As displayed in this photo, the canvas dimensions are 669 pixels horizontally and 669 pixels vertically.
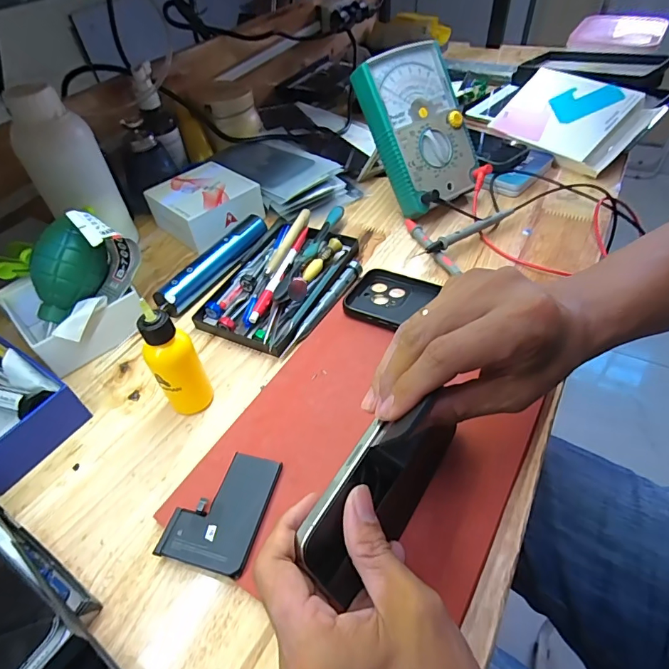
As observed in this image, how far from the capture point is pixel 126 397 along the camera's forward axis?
361 millimetres

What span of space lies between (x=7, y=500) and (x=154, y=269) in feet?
0.88

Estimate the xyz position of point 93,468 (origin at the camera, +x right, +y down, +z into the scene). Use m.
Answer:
(-0.181, 0.101, 0.315)

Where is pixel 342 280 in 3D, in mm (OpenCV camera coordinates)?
(8, -54, 429)

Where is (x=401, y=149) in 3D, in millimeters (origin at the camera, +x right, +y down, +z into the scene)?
(72, -199, 472)

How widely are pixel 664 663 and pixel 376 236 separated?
18.93 inches

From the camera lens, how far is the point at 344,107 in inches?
31.37

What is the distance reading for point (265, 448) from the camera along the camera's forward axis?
30.7 cm

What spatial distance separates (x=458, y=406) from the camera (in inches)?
8.58

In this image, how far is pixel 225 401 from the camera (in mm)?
349

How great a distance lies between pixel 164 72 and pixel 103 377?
44.4cm

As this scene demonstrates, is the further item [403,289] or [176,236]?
[176,236]

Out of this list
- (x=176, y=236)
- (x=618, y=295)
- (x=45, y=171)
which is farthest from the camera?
(x=176, y=236)

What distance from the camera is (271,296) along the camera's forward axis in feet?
1.34

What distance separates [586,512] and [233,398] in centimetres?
36.0

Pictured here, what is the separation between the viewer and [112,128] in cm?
52.0

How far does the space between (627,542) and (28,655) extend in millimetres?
467

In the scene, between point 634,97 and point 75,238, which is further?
point 634,97

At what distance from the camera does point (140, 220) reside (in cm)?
55.6

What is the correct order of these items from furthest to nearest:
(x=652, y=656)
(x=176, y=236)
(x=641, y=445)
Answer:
(x=641, y=445), (x=176, y=236), (x=652, y=656)

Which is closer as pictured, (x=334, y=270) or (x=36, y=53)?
(x=334, y=270)

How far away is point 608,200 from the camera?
50.2cm

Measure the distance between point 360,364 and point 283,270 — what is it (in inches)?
5.26
